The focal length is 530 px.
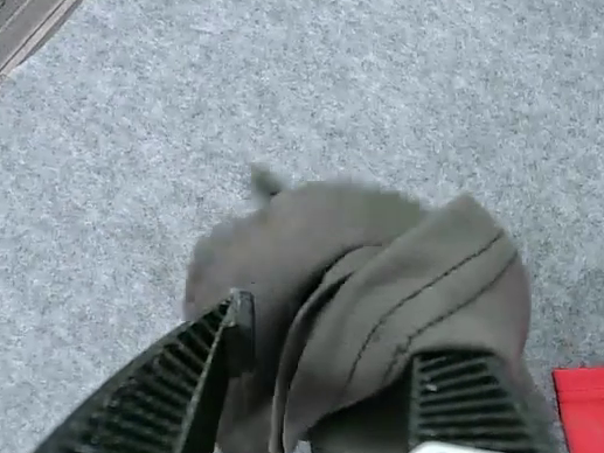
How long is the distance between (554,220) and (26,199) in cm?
33.9

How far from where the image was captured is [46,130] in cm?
36.2

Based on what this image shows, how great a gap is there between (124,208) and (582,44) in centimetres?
31.0

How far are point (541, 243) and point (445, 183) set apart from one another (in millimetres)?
64

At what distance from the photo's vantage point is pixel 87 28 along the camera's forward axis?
373mm

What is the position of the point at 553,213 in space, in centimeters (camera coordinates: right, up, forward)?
(14.8, 0.8, 32.4)

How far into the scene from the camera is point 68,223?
0.35 m

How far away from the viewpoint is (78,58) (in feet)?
1.21

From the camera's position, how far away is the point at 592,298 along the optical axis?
0.31m

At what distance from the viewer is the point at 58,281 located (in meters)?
0.34

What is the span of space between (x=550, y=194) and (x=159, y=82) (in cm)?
26.1

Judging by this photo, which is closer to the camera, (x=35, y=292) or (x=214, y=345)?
(x=214, y=345)

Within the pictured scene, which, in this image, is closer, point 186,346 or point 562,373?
point 186,346

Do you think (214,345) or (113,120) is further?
(113,120)

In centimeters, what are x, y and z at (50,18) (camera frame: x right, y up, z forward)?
(-59.8, 49.7, 124.0)

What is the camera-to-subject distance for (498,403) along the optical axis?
91mm

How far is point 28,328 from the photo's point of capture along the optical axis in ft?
1.11
